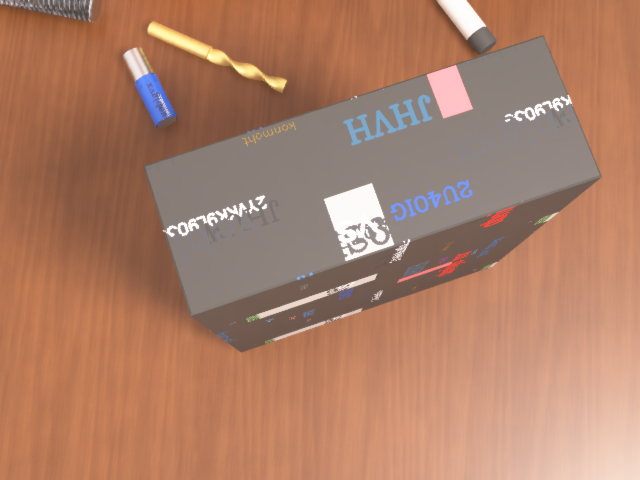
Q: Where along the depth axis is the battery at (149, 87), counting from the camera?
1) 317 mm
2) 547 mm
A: 2) 547 mm
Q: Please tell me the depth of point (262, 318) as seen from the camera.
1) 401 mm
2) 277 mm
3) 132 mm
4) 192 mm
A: 1) 401 mm
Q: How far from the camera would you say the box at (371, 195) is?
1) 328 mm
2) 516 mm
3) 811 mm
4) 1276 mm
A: 1) 328 mm
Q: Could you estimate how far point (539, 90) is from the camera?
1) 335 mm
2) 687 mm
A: 1) 335 mm
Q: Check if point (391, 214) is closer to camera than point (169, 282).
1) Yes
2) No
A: 1) Yes
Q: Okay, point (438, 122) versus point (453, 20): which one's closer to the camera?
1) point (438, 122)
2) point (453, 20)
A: 1) point (438, 122)
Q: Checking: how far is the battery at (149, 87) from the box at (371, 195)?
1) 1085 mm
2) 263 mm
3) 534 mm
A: 2) 263 mm
